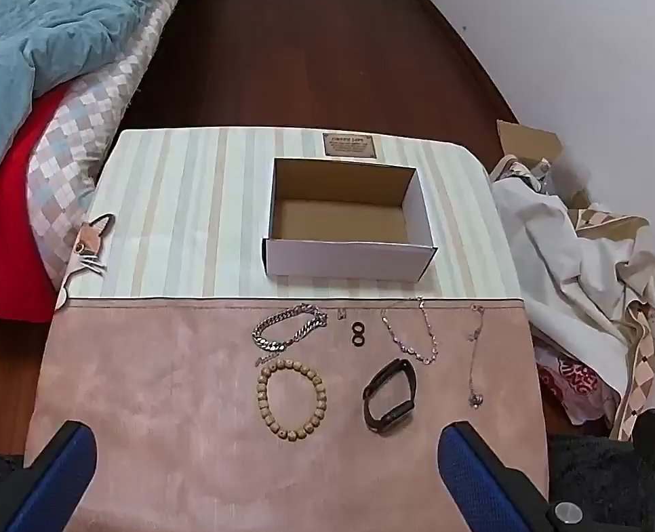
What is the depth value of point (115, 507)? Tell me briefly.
Point (115, 507) has a depth from the camera of 12.2 inches.
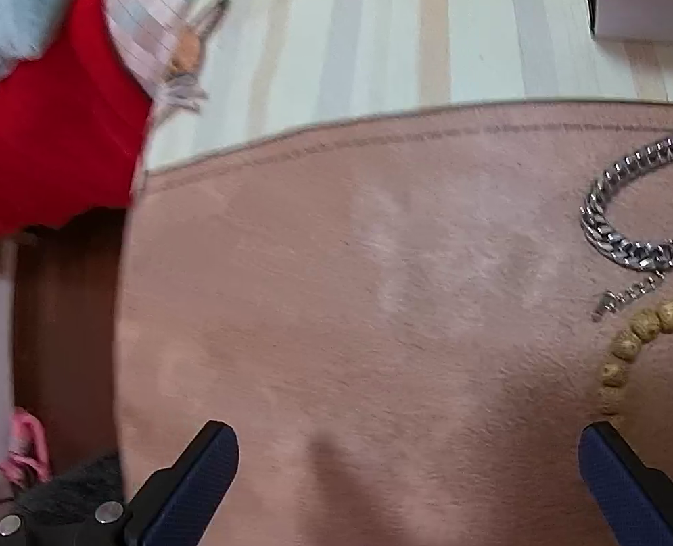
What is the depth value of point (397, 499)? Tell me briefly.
Point (397, 499) has a depth from the camera of 5.0 inches.
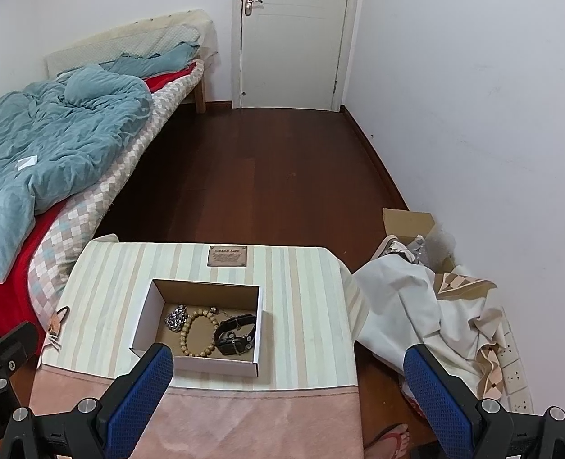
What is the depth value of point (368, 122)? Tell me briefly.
Point (368, 122) has a depth from the camera of 69.5 inches.
